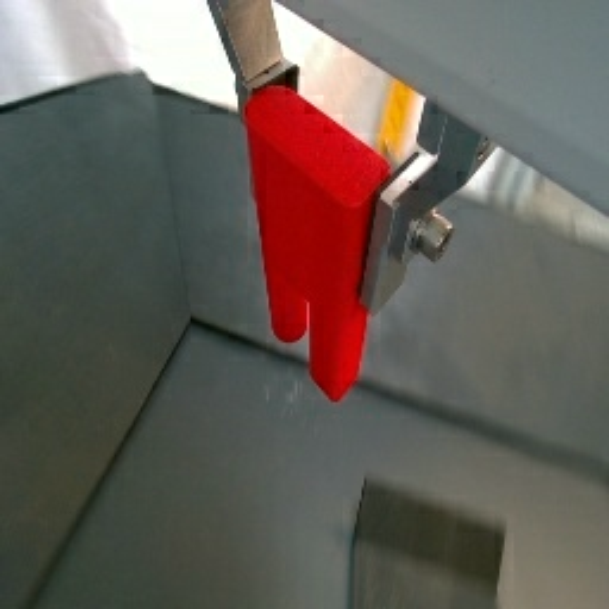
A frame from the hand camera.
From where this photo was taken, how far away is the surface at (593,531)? 36.7cm
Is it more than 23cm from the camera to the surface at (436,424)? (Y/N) Y
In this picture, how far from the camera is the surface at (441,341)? 42.9cm
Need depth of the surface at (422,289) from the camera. 43.7cm
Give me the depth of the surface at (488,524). 30.2cm
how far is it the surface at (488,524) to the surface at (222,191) 37.2cm
